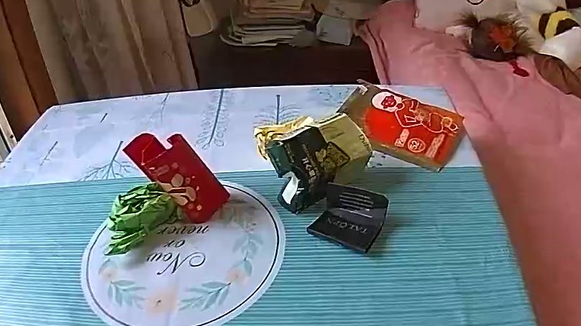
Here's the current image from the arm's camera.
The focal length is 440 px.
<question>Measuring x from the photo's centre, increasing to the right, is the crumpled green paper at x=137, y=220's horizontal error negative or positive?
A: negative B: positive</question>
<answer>A</answer>
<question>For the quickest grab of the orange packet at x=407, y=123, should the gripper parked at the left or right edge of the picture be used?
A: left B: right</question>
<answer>B</answer>
